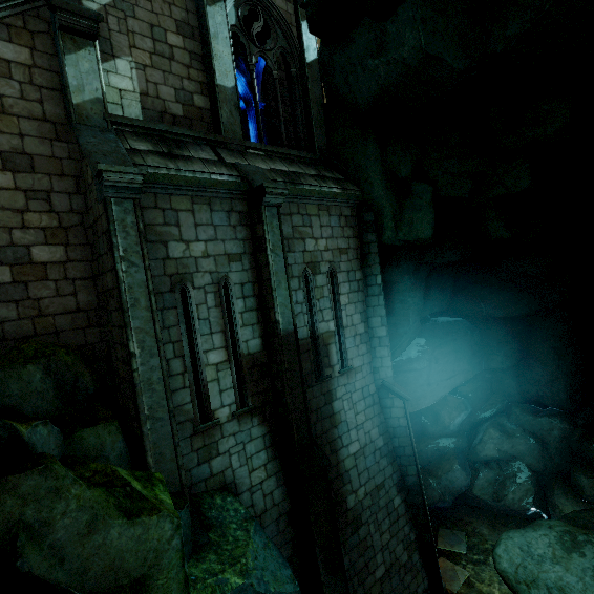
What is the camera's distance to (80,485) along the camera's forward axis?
371 centimetres

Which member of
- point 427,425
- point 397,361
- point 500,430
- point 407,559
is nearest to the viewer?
point 407,559

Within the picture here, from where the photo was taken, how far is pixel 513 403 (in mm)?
15615

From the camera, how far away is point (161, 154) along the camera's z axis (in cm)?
694

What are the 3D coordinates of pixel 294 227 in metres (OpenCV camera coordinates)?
(-0.06, -1.85, 8.95)

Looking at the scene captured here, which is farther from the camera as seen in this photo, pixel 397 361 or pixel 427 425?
pixel 427 425

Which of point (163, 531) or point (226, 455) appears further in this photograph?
point (226, 455)

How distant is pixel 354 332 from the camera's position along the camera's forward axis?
10.2 m

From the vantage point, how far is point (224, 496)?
7009 mm

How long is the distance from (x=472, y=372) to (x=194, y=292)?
13853 millimetres

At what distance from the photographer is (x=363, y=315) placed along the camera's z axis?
10.5 m

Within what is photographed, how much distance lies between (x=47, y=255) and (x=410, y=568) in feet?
43.0

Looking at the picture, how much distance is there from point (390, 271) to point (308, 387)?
5058 mm

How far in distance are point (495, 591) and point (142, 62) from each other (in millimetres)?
18788

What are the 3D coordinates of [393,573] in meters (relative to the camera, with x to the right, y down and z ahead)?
(2.89, 8.31, 9.87)

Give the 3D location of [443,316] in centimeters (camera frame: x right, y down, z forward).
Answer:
(779, 104, 1759)

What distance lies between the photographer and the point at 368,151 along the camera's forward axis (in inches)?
392

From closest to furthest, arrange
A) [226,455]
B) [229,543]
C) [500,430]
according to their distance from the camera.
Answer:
[229,543] → [226,455] → [500,430]

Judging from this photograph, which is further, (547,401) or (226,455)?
(547,401)

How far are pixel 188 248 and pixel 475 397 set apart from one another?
50.8ft

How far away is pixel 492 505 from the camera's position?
14753 millimetres

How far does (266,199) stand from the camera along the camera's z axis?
24.9 feet

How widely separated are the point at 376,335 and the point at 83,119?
9.02 meters
